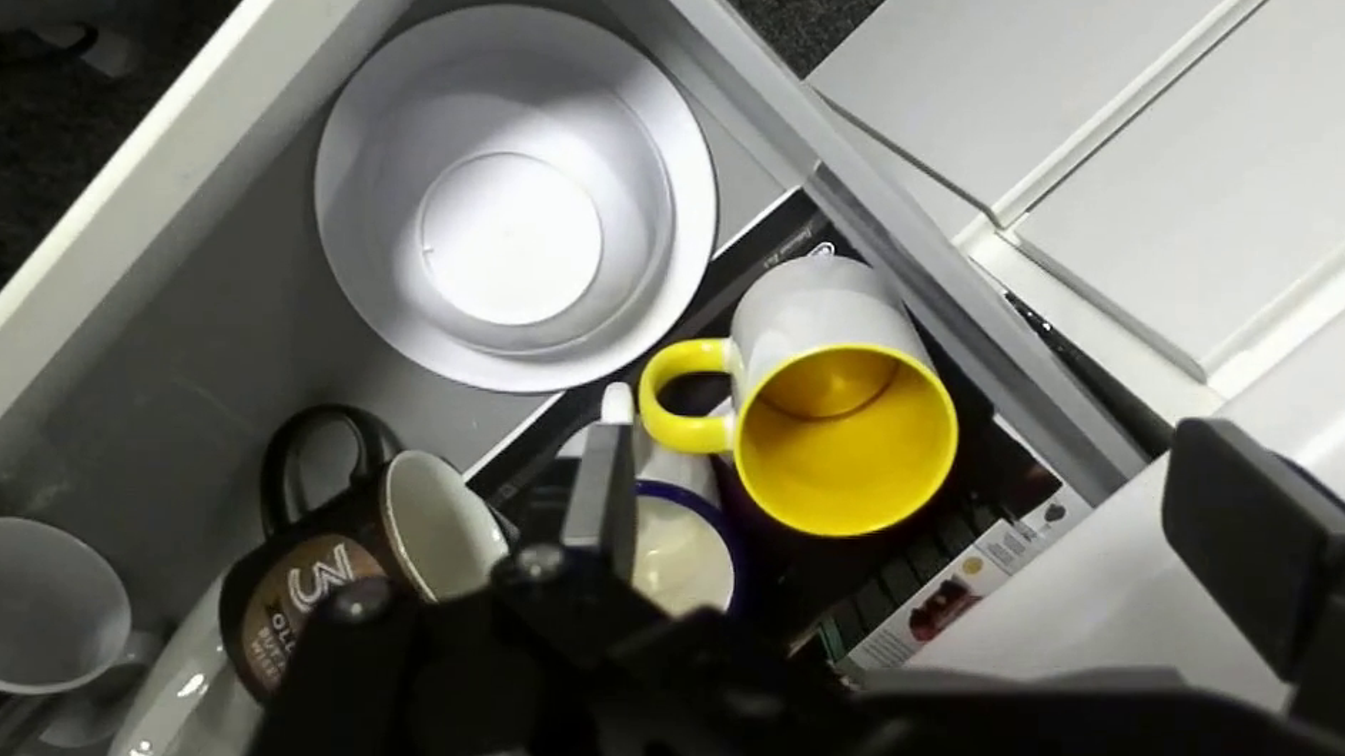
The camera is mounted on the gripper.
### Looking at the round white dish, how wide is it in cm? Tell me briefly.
16.6 centimeters, roughly.

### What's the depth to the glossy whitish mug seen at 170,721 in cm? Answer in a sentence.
That's 40.2 centimeters.

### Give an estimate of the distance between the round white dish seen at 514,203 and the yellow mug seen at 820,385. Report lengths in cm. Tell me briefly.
Roughly 16.1 centimeters in a straight line.

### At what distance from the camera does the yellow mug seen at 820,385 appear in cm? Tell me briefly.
Close to 44.0 centimeters.

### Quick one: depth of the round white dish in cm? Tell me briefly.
36.9 centimeters from the camera.

